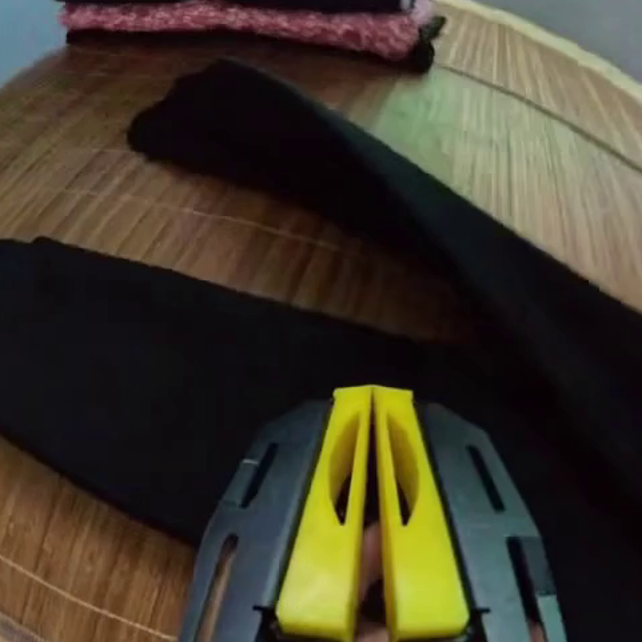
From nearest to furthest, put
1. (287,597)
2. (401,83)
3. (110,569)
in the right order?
(287,597), (110,569), (401,83)

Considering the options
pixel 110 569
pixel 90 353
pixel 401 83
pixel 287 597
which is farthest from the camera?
pixel 401 83

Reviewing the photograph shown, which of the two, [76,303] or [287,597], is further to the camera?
[76,303]

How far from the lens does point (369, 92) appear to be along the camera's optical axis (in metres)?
0.414

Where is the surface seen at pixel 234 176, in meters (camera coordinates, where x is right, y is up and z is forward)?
(-0.074, 0.123, 0.311)

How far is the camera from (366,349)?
0.230 meters

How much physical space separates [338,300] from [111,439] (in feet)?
0.533

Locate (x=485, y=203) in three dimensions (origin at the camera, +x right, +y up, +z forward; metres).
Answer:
(0.147, 0.114, 0.324)

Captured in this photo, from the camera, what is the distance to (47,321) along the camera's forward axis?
0.222 m

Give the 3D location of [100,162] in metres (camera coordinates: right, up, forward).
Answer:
(-0.207, 0.156, 0.316)

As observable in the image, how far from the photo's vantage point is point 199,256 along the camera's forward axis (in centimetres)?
26.2

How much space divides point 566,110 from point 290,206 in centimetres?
54.8

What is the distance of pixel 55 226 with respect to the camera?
0.888 feet

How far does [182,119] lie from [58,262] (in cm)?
17.5

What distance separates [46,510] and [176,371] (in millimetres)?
111

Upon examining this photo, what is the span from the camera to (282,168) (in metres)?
0.306

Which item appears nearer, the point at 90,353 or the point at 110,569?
the point at 110,569

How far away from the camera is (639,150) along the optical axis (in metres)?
0.507

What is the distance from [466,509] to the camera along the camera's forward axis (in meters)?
0.071

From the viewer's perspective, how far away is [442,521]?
0.069 metres

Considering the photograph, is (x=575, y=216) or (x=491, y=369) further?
(x=575, y=216)

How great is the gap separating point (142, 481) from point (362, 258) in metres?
0.203

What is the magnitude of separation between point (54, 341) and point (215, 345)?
11.1cm
